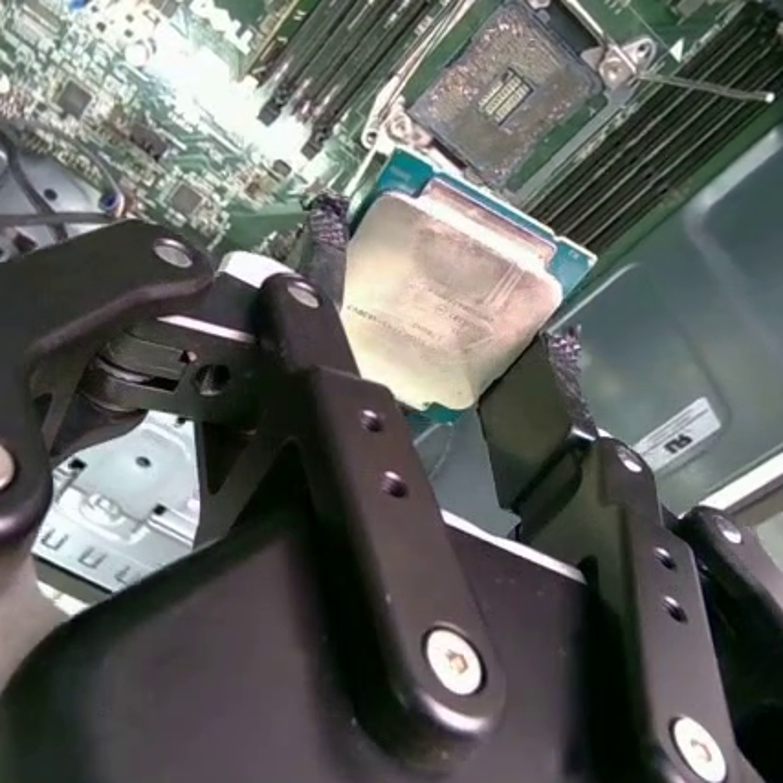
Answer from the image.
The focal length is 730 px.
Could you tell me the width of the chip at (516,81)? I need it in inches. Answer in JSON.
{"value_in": 2.3}

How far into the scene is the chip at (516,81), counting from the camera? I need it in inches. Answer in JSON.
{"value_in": 11.1}

